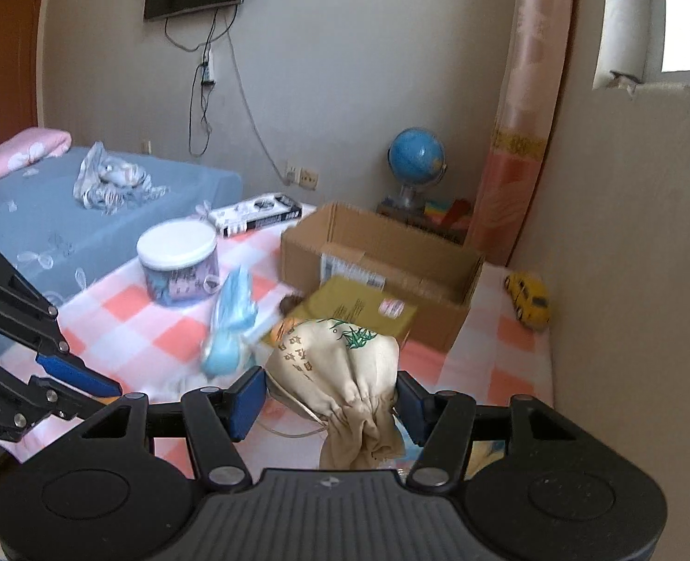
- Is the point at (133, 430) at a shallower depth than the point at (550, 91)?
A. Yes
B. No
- A.
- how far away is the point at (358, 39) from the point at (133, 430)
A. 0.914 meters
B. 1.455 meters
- B.
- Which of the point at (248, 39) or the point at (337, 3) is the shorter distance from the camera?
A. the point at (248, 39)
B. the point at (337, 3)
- B.
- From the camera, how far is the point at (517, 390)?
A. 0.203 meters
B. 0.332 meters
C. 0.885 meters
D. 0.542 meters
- B.
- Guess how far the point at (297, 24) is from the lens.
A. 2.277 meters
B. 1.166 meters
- B.
